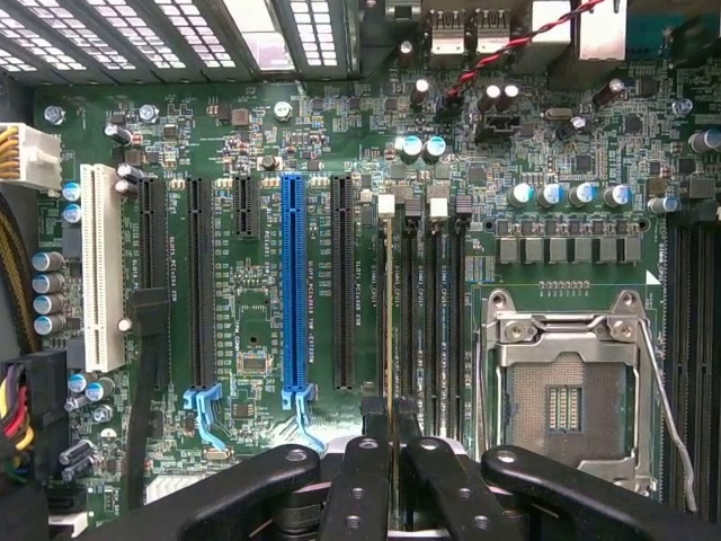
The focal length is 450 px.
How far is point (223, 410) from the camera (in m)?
0.196
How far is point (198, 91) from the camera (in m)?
0.191
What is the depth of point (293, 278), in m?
0.188
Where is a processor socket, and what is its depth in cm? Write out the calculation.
Pixel: (563, 389)
Opposite edges: (478, 390), (651, 391)
Span in pixels = √((651 - 478)² + (391 - 390)²) = 173 px
Actual span ≈ 7.5 cm
Depth = focal length × actual span / span in pixels = 450 × 7.5 / 173 = 19.5 cm
